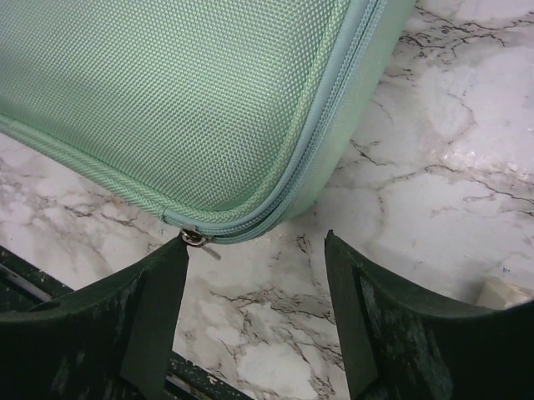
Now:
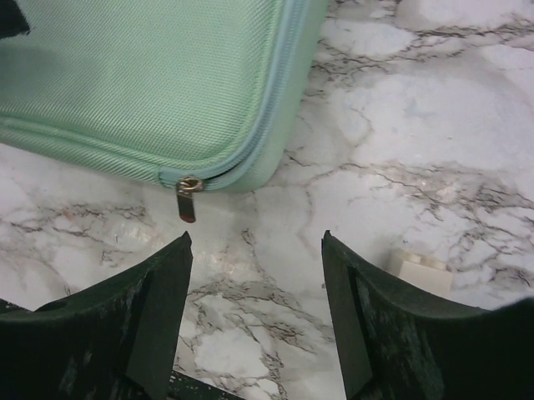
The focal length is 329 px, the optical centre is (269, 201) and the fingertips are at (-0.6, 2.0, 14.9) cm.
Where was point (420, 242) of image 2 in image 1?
[527, 273]
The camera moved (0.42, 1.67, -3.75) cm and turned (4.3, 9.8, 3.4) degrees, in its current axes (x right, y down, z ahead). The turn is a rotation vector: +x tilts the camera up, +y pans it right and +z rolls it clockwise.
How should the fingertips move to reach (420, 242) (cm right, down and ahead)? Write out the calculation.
Match in image 1: (527, 273)
Lens distortion: small
With the camera's turn undone = (527, 273) rotated by (-4.3, -9.8, -3.4) degrees = (453, 277)
Disparity in y = 277 - 242 = 35 px
Pixels from centre = 277 - 201 = 76 px
Depth = (focal length · move down - pixels from centre · move ahead) / disparity = (329 · 1.67 - 76 · (-3.75)) / 35 = (549.43 - (-285)) / 35 = 834.43 / 35 = 23.8 cm
Right of the camera = (x - centre x) · depth / focal length = (420 - 269) · 23.8 / 329 = 10.9 cm
Down from the camera = (y - centre y) · depth / focal length = (242 - 201) · 23.8 / 329 = 3.0 cm
From the fingertips = (right, down, depth) - fingertips = (10.9, 3.0, 23.8) - (-0.6, 2.0, 14.9) = (11.5, 1.0, 8.9) cm
Would the fingertips close on that exact spot? no
